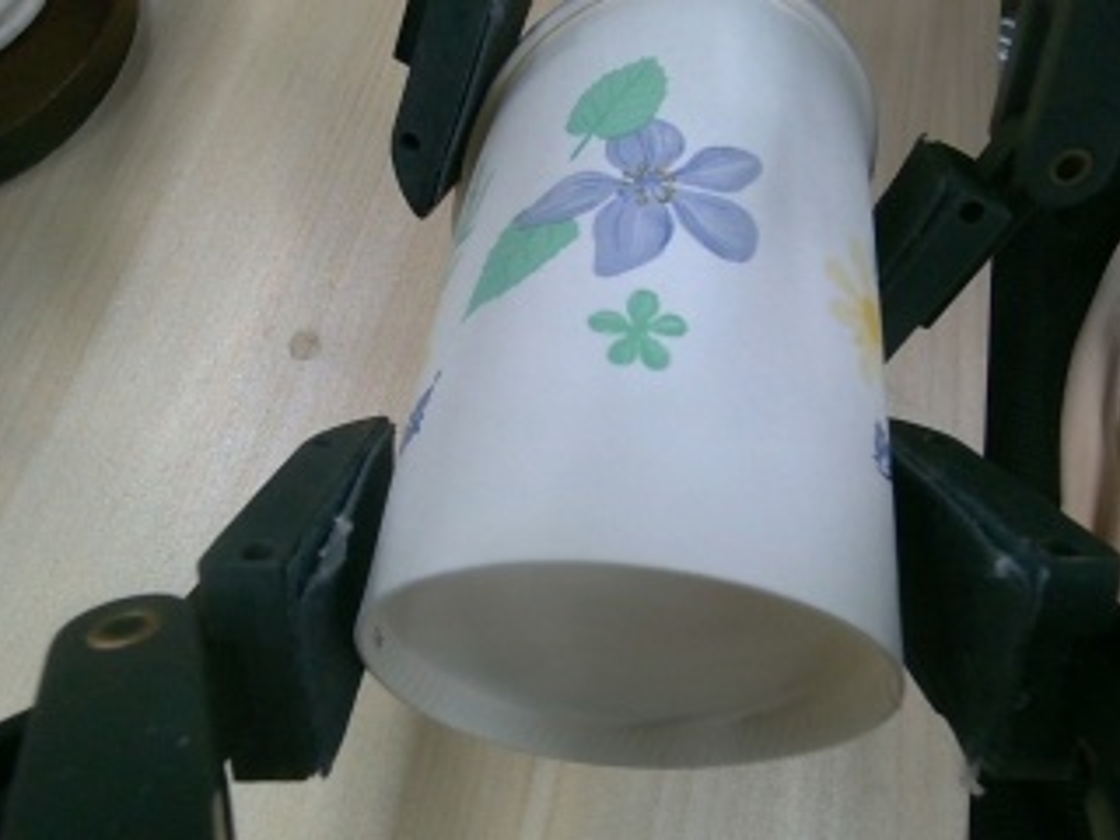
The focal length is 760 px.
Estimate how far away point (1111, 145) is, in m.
0.09
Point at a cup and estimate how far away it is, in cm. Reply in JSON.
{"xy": [551, 631], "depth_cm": 6.6}
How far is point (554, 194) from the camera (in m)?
0.07
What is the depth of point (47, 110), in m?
0.15
